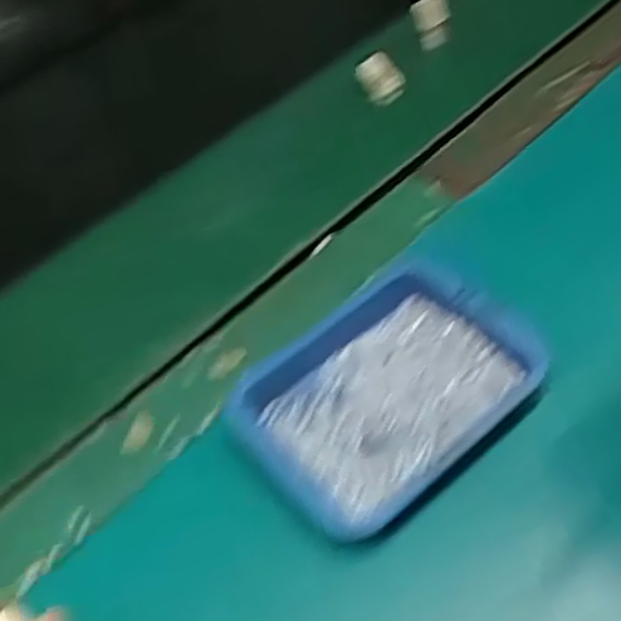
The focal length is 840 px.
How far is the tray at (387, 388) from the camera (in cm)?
48.0
